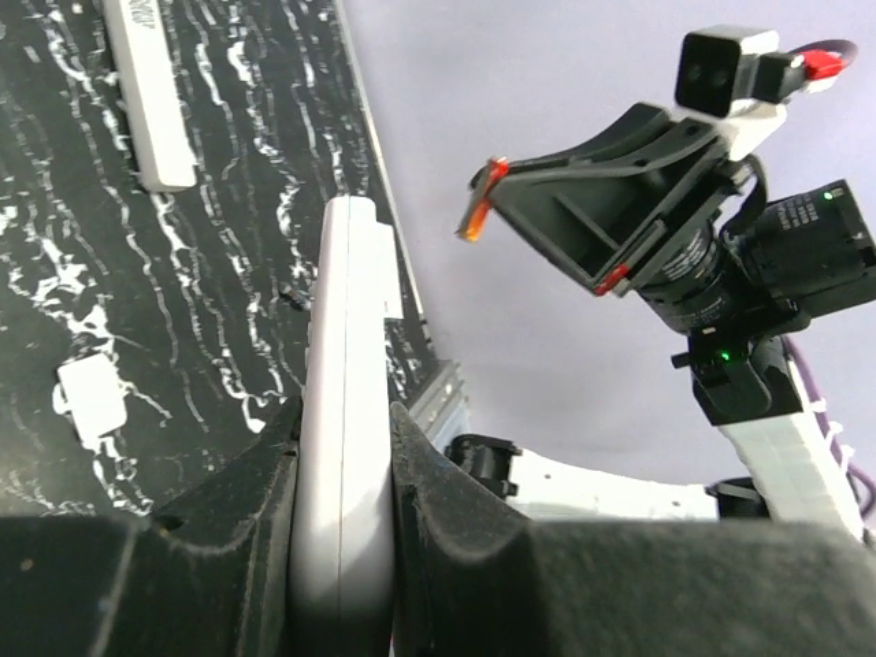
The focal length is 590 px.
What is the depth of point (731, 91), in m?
0.309
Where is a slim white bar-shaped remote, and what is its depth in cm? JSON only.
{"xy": [137, 37], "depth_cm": 42.0}
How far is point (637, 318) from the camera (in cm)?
77.3
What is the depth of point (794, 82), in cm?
30.4
